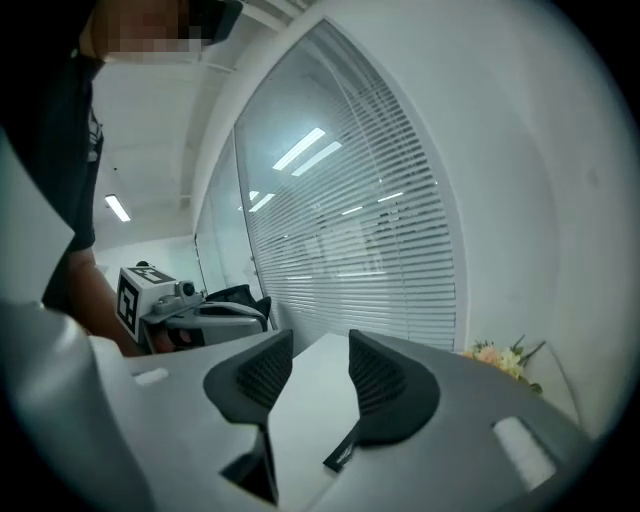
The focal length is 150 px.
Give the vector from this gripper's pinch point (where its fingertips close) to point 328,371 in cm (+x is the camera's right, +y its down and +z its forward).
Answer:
(3.6, 31.8, 29.5)

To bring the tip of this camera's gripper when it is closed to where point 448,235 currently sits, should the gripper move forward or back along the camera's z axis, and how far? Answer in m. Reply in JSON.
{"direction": "forward", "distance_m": 0.230}

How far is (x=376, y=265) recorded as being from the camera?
0.492 meters

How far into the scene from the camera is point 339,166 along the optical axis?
0.519m

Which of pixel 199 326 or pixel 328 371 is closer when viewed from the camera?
pixel 199 326

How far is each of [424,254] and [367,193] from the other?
26.5cm

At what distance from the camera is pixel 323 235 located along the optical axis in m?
0.621

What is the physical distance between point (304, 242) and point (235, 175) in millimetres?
967

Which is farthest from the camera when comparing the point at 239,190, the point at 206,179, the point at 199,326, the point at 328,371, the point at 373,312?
the point at 206,179

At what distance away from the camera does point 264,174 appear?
831 millimetres

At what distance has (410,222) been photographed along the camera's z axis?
40.3 centimetres

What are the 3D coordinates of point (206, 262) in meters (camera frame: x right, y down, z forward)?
(-2.234, 0.185, 2.580)

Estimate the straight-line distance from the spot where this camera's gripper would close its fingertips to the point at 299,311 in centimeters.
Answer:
76.9

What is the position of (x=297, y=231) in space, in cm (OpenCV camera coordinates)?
(-10.6, -10.5, 71.9)

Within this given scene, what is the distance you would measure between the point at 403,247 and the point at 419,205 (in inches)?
5.26

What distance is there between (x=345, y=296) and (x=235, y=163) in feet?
4.328

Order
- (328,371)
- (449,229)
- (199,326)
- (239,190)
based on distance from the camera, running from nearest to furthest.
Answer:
(199,326), (449,229), (328,371), (239,190)

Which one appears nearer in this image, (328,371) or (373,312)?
(328,371)

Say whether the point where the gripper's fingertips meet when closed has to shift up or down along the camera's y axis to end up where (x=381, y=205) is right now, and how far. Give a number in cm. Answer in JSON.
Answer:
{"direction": "up", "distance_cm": 20.6}

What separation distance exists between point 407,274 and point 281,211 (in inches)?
25.91

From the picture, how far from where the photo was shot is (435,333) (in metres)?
0.375

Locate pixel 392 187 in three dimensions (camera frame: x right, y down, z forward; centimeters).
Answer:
(22.6, -20.4, 41.8)

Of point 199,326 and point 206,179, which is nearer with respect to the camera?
point 199,326

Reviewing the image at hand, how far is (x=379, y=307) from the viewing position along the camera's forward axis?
502 millimetres

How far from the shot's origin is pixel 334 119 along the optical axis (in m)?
0.485

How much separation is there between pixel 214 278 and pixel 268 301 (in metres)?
1.987

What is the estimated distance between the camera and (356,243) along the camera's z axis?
52.9cm
